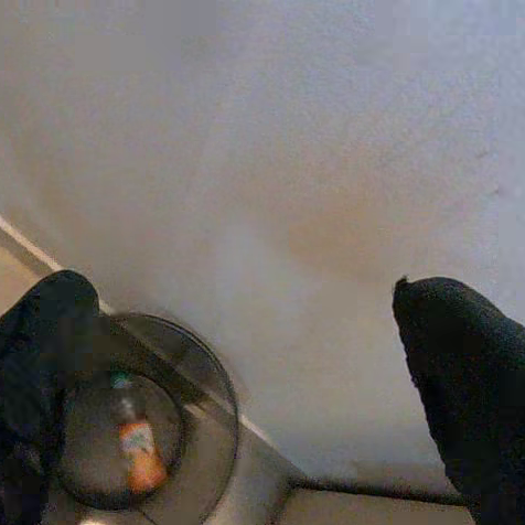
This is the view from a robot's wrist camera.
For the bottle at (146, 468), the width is 4.6 cm.
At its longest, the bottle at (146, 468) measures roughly 17.0 cm.
